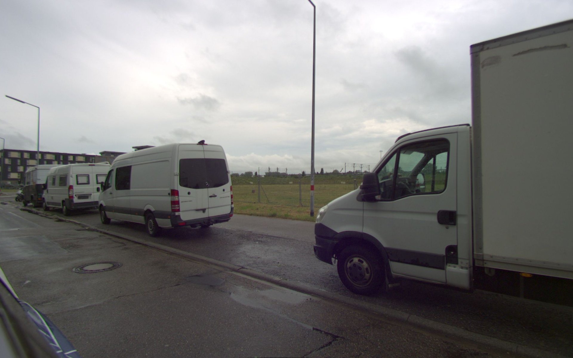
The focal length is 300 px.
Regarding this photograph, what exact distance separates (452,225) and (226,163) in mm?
6680

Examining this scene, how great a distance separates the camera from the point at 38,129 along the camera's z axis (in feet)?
90.4

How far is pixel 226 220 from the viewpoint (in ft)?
28.0

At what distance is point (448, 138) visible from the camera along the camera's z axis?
3408 mm

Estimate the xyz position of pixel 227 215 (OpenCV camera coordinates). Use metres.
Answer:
(-1.60, 1.08, 8.68)

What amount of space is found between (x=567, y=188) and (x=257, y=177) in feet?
56.7

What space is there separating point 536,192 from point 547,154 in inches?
13.6

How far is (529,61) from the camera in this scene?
109 inches

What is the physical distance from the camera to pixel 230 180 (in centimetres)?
898

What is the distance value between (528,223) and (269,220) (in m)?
9.43

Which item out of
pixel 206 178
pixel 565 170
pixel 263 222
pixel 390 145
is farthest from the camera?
pixel 263 222

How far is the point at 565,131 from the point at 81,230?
41.3 ft

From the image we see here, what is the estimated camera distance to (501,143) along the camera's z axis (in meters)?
2.91

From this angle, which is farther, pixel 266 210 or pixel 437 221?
pixel 266 210

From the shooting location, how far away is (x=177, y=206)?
7739 mm

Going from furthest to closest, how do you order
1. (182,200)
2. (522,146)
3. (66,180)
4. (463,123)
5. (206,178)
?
(66,180) → (206,178) → (182,200) → (463,123) → (522,146)

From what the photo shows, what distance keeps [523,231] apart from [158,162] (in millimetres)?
7964

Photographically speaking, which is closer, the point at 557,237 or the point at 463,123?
the point at 557,237

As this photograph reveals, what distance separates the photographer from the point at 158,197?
8.11 meters

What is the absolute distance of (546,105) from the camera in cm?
268

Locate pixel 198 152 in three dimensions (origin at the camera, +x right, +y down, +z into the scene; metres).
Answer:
(-2.31, -0.69, 8.16)

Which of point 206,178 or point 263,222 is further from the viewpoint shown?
point 263,222

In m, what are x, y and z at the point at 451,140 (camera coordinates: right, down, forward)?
(1.92, -0.42, 3.38)
